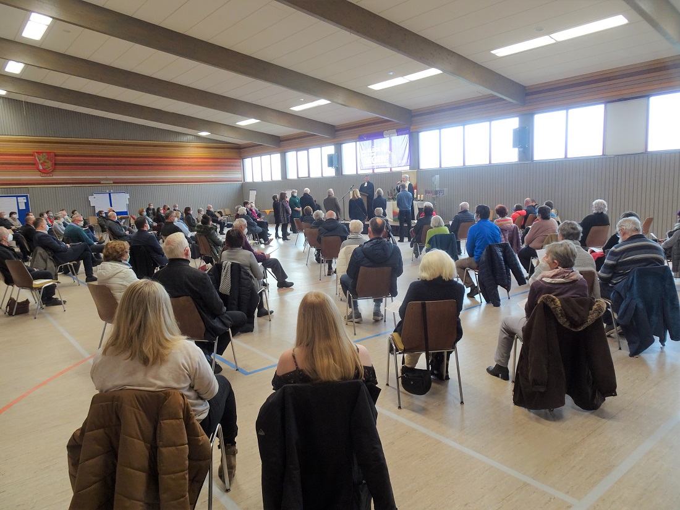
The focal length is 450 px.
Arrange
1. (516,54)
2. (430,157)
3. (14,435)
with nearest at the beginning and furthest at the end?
(14,435) → (516,54) → (430,157)

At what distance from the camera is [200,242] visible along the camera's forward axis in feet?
25.5

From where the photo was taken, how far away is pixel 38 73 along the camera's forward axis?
12492 millimetres

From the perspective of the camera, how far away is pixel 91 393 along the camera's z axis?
3.42 m

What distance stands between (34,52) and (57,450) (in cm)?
1106

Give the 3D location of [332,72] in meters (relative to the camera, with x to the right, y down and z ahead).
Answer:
(-0.18, -4.36, 10.62)

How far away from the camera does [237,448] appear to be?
2514 mm

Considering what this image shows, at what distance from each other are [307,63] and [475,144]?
18.3 ft

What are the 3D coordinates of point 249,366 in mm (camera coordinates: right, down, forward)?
(-767, 947, 3779)

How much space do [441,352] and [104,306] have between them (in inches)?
115

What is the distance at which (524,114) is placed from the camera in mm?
11531

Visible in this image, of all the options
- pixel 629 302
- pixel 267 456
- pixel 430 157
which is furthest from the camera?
pixel 430 157

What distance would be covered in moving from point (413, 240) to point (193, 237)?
5.22m

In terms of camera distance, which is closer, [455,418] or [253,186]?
[455,418]

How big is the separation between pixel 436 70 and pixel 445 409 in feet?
29.8

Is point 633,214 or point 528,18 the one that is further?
point 528,18

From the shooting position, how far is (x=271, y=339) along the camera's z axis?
14.7 ft

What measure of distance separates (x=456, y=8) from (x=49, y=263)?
758 centimetres

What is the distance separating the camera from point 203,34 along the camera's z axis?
8852mm

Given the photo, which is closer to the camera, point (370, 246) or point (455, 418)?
point (455, 418)

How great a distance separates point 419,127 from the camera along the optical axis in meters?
14.1

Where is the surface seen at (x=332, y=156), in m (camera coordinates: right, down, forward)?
(-0.27, -3.76, 17.06)

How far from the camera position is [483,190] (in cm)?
1279
